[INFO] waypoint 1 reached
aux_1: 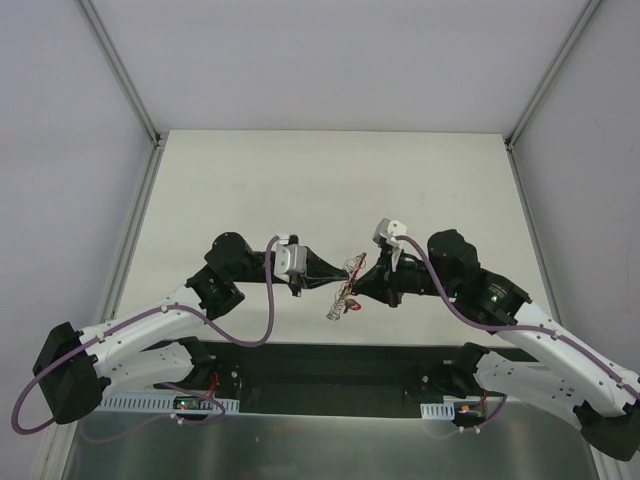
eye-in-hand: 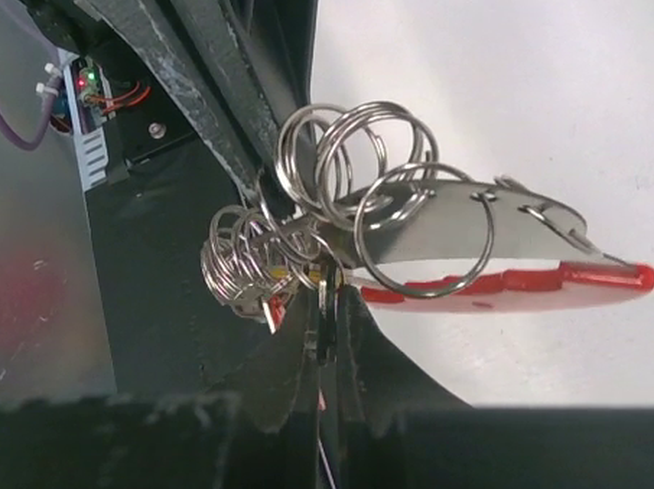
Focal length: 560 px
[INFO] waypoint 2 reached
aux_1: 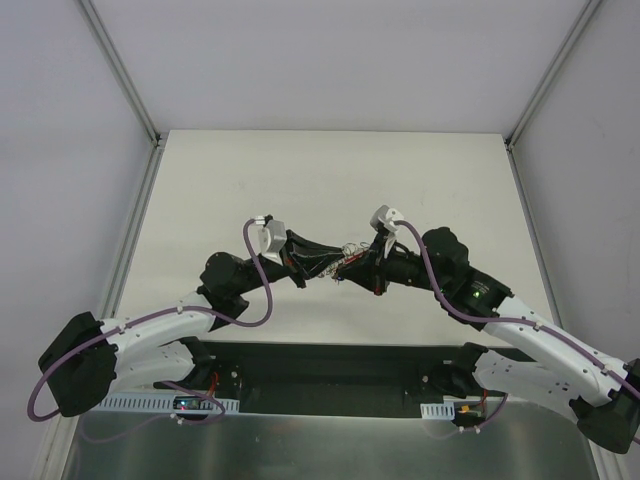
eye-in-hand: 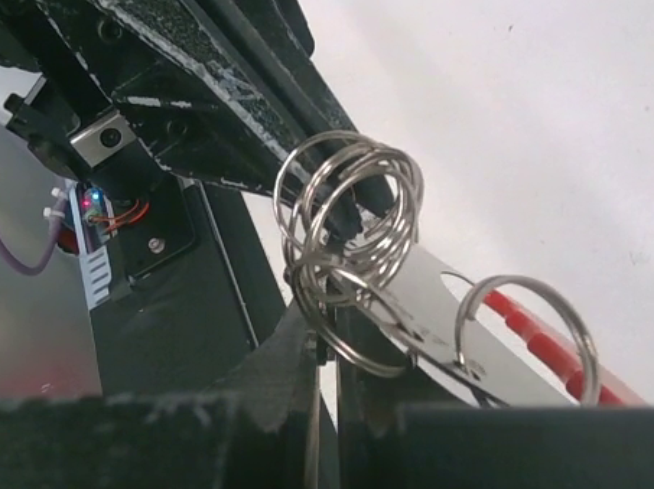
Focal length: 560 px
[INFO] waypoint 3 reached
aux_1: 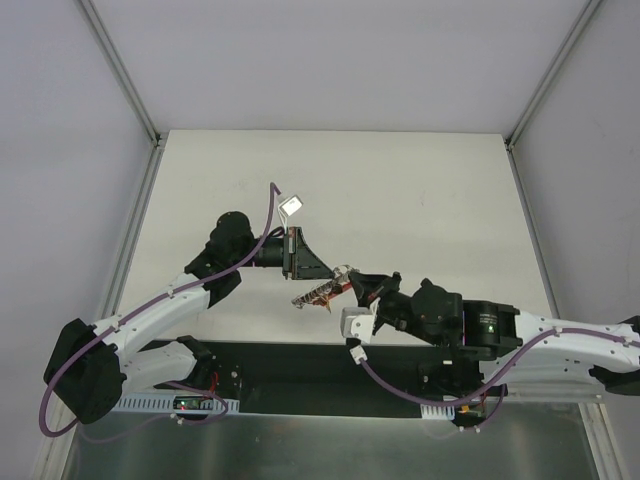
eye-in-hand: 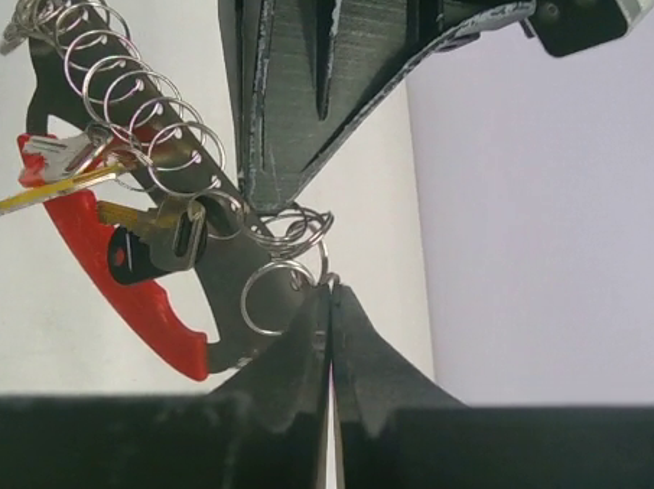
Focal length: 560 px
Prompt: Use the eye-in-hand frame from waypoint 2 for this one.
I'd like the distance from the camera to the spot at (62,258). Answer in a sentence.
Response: The spot at (62,258) sits 53.1 cm from the camera.

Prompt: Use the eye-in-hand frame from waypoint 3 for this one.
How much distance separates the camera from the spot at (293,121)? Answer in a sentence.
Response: The distance from the camera to the spot at (293,121) is 17.3 cm.

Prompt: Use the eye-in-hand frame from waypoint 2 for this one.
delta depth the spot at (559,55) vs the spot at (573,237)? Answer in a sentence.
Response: Subtracting the depth of the spot at (573,237) from that of the spot at (559,55) gives 6.5 cm.

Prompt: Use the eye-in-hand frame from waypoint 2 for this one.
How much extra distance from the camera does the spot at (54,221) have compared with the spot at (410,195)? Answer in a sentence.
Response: The distance from the camera to the spot at (54,221) minus the distance to the spot at (410,195) comes out to 44.5 cm.

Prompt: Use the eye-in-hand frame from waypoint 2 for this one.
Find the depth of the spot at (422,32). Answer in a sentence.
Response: The camera's distance to the spot at (422,32) comes out to 50.4 cm.

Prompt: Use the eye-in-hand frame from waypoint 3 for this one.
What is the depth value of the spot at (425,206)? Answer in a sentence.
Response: The z-distance from the camera to the spot at (425,206) is 83.0 cm.

